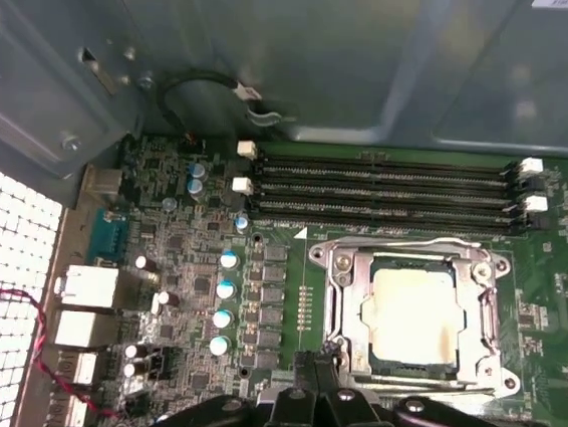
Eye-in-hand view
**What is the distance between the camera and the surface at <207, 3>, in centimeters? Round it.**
14 centimeters

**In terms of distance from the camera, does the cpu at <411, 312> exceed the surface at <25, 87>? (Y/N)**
Y

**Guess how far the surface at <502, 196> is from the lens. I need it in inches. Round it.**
8 inches

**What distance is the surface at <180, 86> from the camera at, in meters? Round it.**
0.18 meters

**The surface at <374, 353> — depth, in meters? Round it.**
0.19 meters

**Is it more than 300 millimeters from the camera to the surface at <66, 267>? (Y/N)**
N

